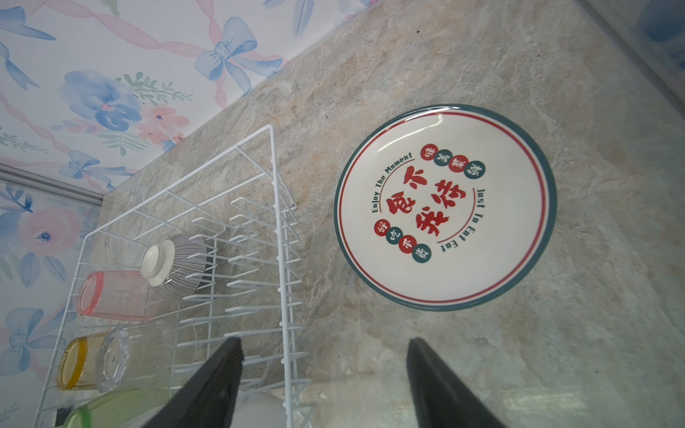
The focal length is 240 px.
When the gripper slides sideways to push the pink translucent tumbler located at (115,294), which side of the gripper leads, right or left, from the camera's view?
=> Left.
Would the pink translucent tumbler located at (115,294) survive a crop that discards the left half of the image?
=> No.
